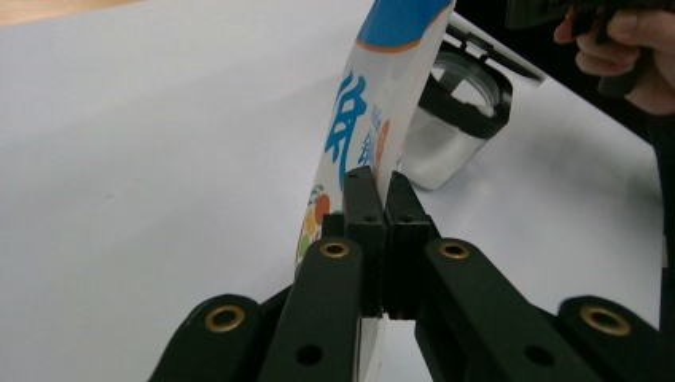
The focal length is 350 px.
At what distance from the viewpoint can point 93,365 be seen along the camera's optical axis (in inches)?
5.97

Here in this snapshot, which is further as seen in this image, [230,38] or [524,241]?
[230,38]

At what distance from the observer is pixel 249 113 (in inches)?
10.56

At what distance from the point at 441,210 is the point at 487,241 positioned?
0.140 ft

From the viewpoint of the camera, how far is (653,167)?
1.388 ft

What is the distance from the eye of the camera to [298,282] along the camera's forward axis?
6.5 cm

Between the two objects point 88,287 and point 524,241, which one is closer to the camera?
point 88,287

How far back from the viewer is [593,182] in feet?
1.193

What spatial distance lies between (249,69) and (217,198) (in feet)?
0.446

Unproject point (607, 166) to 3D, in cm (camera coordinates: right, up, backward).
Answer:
(30.8, 2.8, -39.1)

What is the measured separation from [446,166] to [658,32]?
0.554ft

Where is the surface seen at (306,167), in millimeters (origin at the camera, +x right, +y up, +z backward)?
(-23, 17, -255)

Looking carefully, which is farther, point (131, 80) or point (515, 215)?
point (515, 215)

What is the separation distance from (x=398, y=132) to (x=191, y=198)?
0.522 ft

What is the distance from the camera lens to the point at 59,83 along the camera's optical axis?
231 mm

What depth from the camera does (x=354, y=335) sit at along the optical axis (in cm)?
5.3

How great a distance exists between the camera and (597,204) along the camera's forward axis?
0.343 metres

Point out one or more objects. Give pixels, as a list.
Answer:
- pouch (374, 102)
